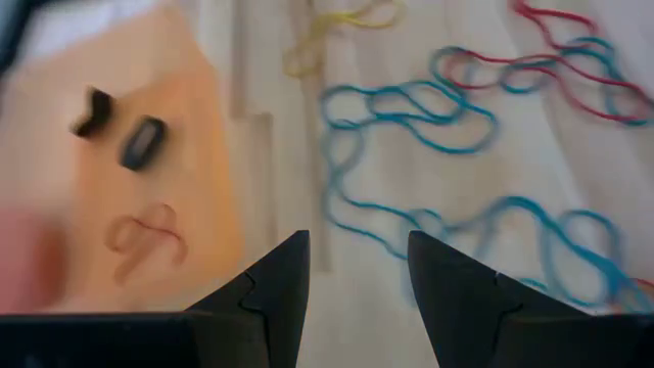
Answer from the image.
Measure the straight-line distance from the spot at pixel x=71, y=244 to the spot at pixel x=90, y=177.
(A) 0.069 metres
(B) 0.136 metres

(A)

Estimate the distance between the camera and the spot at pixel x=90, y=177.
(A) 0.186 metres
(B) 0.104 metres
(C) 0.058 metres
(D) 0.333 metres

(D)

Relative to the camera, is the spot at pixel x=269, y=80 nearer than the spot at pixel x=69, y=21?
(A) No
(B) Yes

(B)

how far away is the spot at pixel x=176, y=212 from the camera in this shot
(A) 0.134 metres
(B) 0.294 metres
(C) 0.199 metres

(B)

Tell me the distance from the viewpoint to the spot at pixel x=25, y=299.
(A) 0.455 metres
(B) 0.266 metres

(B)

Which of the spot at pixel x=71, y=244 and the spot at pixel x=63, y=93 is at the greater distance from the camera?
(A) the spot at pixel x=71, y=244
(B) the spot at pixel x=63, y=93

(B)

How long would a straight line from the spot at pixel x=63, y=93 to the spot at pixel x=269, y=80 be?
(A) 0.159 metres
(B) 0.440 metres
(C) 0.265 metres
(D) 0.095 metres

(C)

